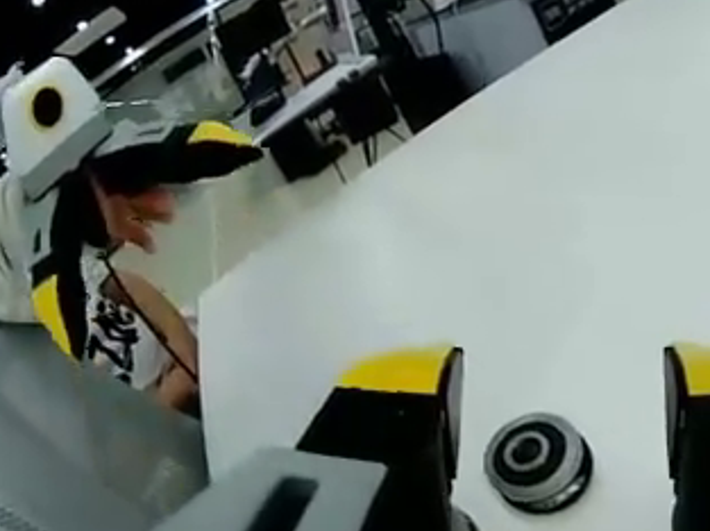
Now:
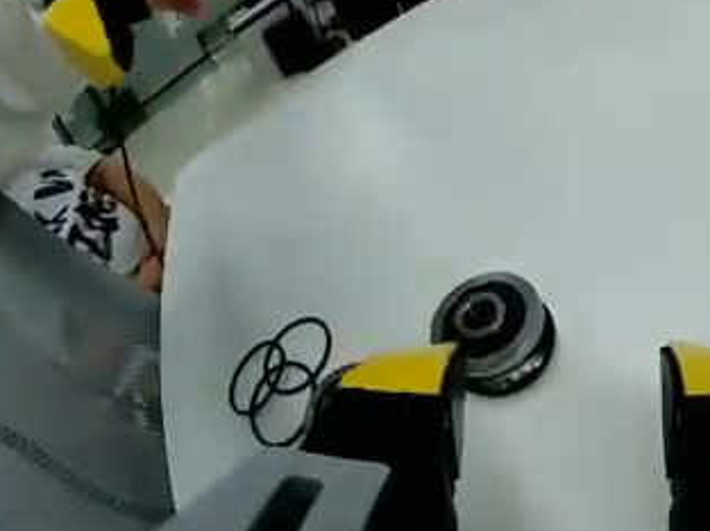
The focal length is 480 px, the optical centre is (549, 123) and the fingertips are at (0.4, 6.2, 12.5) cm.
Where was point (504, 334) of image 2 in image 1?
[548, 467]
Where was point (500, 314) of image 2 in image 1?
[544, 450]
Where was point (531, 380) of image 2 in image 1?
[572, 501]
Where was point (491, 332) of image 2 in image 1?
[536, 465]
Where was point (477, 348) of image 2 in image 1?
[523, 479]
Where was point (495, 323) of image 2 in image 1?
[540, 457]
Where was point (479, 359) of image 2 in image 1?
[525, 487]
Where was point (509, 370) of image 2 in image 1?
[553, 494]
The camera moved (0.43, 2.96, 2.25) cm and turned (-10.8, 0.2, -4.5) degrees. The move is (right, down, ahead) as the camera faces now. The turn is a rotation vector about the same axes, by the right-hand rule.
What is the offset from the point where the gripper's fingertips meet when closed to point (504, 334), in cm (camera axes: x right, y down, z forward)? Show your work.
In image 1: (548, 467)
Lens distortion: too large to triangulate
Depth by eye ≈ 14.0 cm
Right of the camera ≈ -1.4 cm
Down from the camera ≈ 6.6 cm
From the fingertips = (right, down, depth) - fingertips = (-1.4, 6.6, 14.0) - (0.4, 6.2, 12.5) = (-1.8, 0.4, 1.5) cm
If I closed now, would that point be between the fingertips? maybe
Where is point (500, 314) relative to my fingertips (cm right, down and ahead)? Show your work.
In image 1: (544, 450)
Lens distortion: too large to triangulate
Depth by eye ≈ 14.6 cm
Right of the camera ≈ -1.6 cm
Down from the camera ≈ 6.2 cm
From the fingertips = (right, down, depth) - fingertips = (-1.6, 6.2, 14.6) - (0.4, 6.2, 12.5) = (-2.0, 0.0, 2.1) cm
If I closed now, would that point be between the fingertips? no
